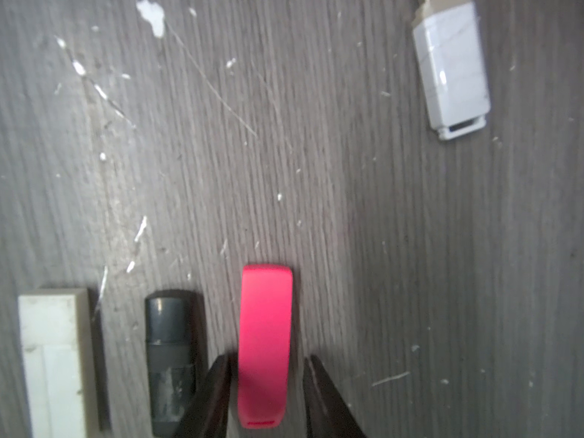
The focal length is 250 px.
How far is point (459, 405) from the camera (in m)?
0.107
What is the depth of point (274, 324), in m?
0.082
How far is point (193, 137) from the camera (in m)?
0.085
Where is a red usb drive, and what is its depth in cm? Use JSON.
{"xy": [259, 376], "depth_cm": 8.4}
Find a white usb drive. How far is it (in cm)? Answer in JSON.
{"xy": [446, 36], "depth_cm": 8.1}
